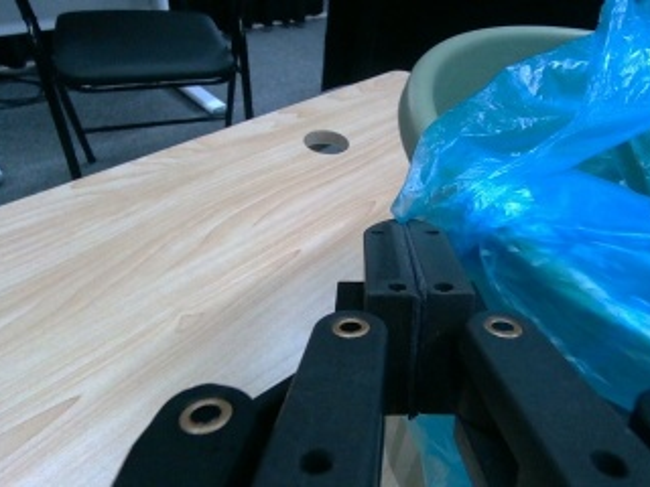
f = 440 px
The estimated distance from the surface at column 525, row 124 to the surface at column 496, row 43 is three inches.
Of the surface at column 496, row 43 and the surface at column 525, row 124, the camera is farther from the surface at column 496, row 43.
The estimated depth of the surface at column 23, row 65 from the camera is sixty-nine inches.
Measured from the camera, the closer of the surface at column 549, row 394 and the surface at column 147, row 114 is the surface at column 549, row 394.
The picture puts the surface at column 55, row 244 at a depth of fourteen inches.
